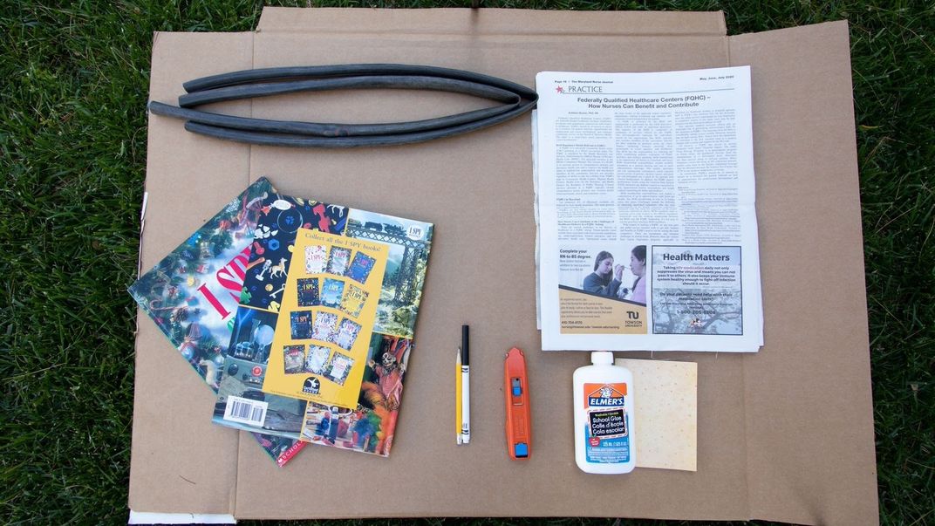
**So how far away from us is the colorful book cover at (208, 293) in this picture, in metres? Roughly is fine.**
About 0.81 m.

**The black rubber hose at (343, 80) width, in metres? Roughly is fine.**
That'd be about 0.11 m.

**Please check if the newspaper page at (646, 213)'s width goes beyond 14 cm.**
Yes

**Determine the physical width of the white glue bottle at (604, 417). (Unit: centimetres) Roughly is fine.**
About 7 cm across.

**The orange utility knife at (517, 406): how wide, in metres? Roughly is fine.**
Somewhere near 0.03 m.

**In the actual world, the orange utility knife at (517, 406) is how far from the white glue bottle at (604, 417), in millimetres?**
Just about 112 mm.

